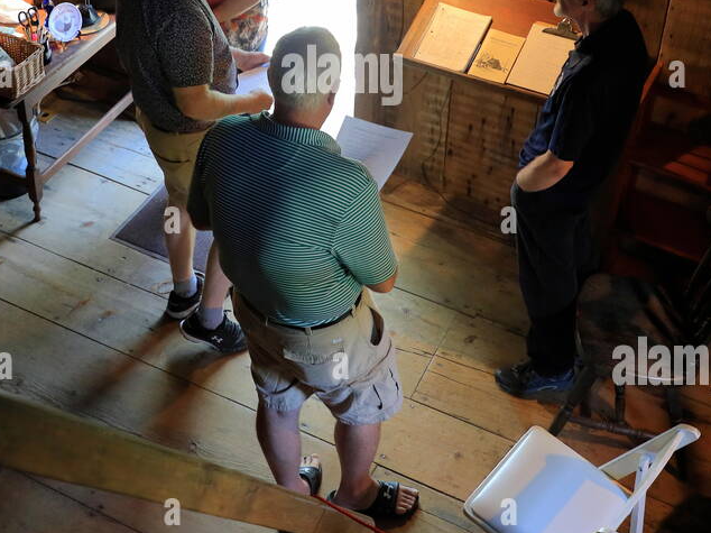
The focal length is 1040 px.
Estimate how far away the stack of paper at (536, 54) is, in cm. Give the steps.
Endpoints: (557, 28), (525, 91)
Physical span: about 29.2 cm
Span in the image = sqrt((557 - 525)^2 + (91 - 28)^2) = 71 px
Depth = focal length * physical span / span in the image = 1040 * 29.2 / 71 = 427.7 cm
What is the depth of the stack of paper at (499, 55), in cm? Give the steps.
Endpoints: (507, 32), (484, 80)
Physical span: about 22.6 cm
Span in the image = sqrt((507 - 484)^2 + (80 - 32)^2) = 53 px
Depth = focal length * physical span / span in the image = 1040 * 22.6 / 53 = 443.5 cm
